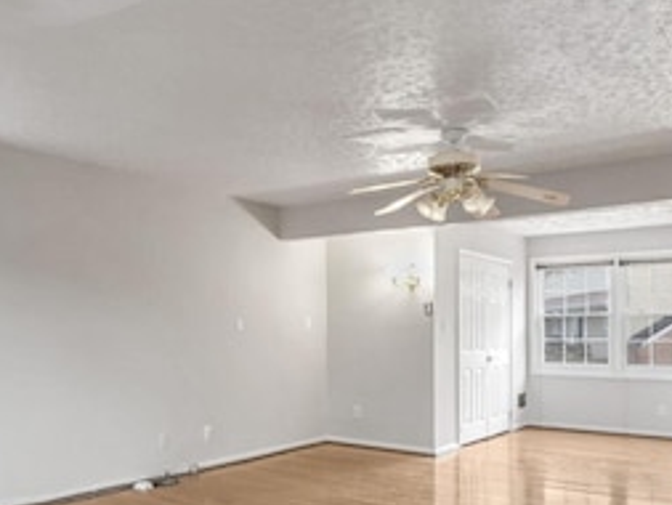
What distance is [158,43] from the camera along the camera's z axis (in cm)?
309

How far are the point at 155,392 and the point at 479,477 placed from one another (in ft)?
9.73

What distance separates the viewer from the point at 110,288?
16.9ft

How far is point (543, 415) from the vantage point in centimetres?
900

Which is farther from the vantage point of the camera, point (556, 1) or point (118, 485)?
point (118, 485)

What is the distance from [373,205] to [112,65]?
3609 mm

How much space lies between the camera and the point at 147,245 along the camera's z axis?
5.55 metres

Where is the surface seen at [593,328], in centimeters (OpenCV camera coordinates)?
(311, 102, 890)

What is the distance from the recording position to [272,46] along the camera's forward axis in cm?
321

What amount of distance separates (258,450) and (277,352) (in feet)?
3.48

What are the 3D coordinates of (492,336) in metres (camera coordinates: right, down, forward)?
(1.79, 1.07, 8.34)

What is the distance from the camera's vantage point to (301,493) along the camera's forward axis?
517cm

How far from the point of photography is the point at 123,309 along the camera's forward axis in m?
5.25

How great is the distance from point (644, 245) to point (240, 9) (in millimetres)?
7080

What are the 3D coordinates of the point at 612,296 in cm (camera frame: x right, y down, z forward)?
(326, 61, 877)

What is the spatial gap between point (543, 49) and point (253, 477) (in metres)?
4.08

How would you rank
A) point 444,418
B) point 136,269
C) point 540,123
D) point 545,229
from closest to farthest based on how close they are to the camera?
point 540,123
point 136,269
point 444,418
point 545,229

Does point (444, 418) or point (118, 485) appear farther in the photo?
point (444, 418)

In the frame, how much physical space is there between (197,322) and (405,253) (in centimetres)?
248

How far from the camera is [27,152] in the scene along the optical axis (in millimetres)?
4618

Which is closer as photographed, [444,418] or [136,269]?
[136,269]

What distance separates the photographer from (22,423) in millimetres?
4354

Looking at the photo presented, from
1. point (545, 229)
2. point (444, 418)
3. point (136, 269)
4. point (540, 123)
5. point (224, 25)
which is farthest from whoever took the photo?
point (545, 229)
